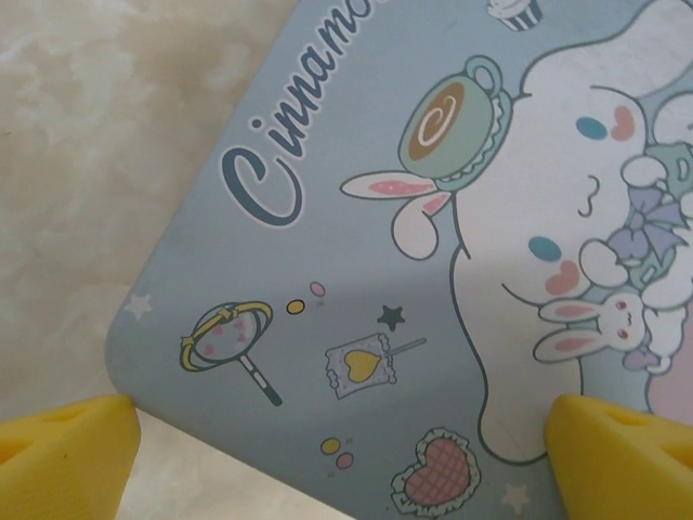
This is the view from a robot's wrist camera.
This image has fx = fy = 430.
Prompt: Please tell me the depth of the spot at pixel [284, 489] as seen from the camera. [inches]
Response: Around 6.1 in.

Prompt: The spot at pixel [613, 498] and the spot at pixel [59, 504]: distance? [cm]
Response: Around 9.4 cm.

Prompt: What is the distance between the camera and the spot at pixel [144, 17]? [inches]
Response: Around 7.6 in.

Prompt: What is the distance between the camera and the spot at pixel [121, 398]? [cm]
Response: Around 8.9 cm.

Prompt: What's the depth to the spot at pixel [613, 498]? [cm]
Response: Around 7.3 cm.

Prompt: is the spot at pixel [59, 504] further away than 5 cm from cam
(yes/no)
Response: Yes.

